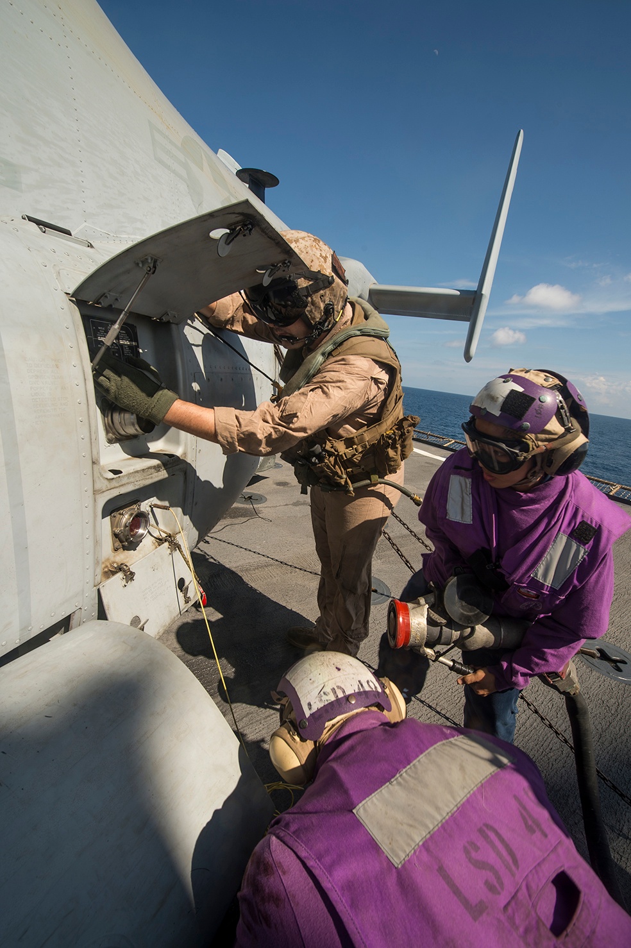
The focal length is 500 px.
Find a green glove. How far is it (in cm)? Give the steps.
Position in the image: (134, 387)
Edge pixels: (97, 363), (168, 408)
Size in pixels = √((168 - 97)² + (408 - 363)²) = 84 px
True size ≈ 20.3 cm
Depth = focal length · true size / size in pixels = 500 · 20.3 / 84 = 120.8 cm
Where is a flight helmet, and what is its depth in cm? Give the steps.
Position in the image: (324, 708)
Edge pixels: (270, 757), (369, 668)
Size in pixels = √((369 - 270)² + (757 - 668)²) = 133 px
True size ≈ 27.2 cm
Depth = focal length · true size / size in pixels = 500 · 27.2 / 133 = 102.3 cm
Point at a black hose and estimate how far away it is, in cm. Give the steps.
Position in the image: (590, 795)
Edge pixels: (573, 695), (624, 909)
Size in pixels = √((624 - 573)² + (909 - 695)²) = 220 px
True size ≈ 60.2 cm
Depth = focal length · true size / size in pixels = 500 · 60.2 / 220 = 136.8 cm
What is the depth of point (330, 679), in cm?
105.4
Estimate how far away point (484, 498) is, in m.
1.322
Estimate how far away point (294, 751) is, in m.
0.992
